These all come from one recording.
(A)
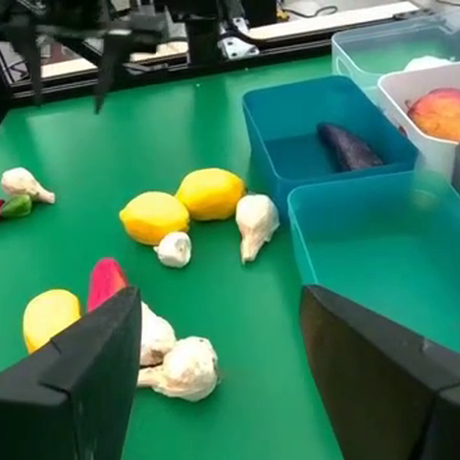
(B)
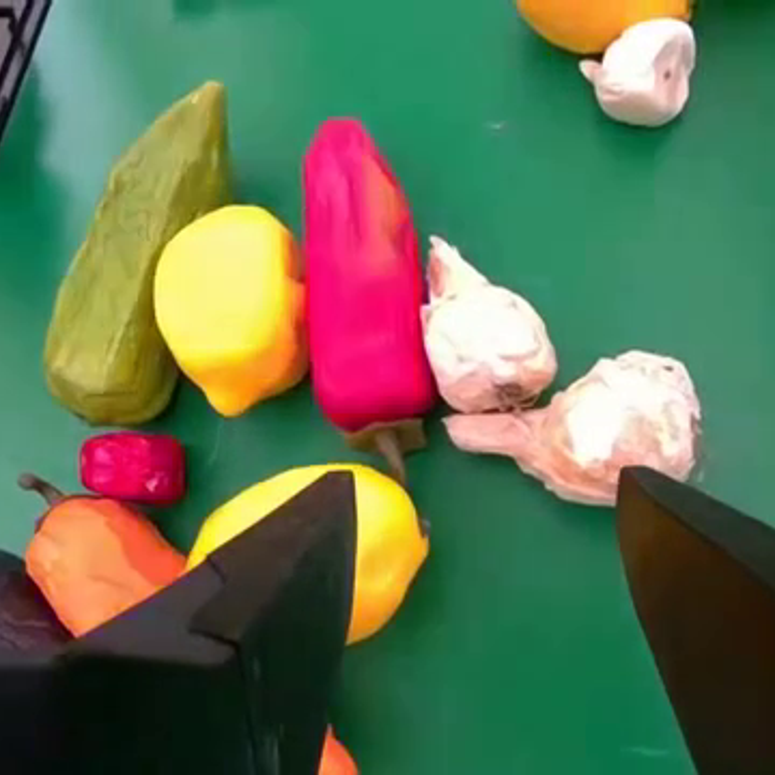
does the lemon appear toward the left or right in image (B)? left
